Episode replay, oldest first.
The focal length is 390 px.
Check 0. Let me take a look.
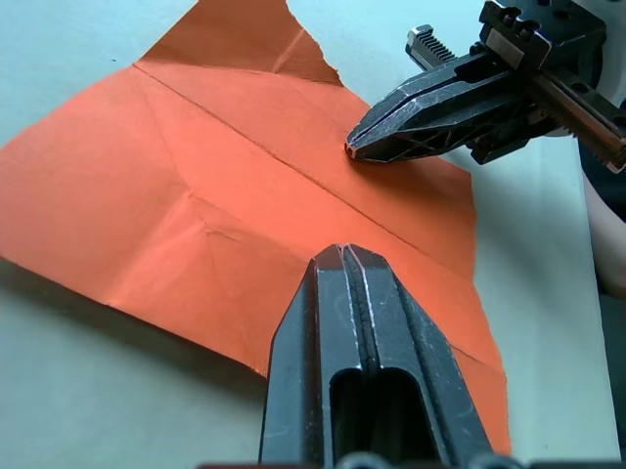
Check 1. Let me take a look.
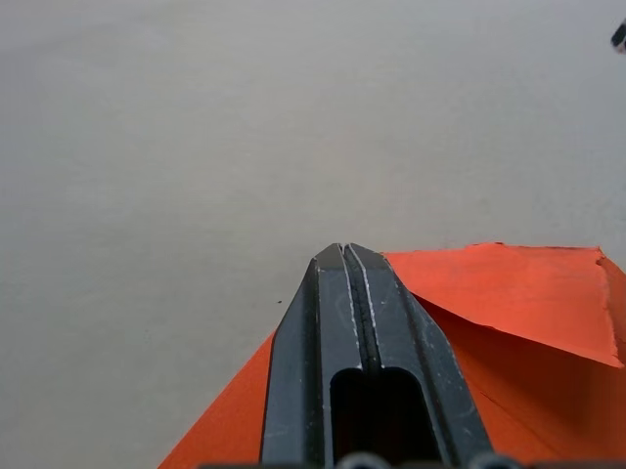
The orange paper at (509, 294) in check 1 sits 10 cm from the camera.
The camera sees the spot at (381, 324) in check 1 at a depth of 6 cm.
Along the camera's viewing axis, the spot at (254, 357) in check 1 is 9 cm out.
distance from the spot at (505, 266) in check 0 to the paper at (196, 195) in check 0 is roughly 13 cm
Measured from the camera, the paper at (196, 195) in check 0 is 10 cm away.
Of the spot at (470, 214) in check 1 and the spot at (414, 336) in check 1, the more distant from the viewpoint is the spot at (470, 214) in check 1.
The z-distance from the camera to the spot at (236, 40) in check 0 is 14 cm.
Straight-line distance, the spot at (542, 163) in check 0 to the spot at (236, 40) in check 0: 20 cm.
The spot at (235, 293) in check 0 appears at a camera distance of 9 cm.
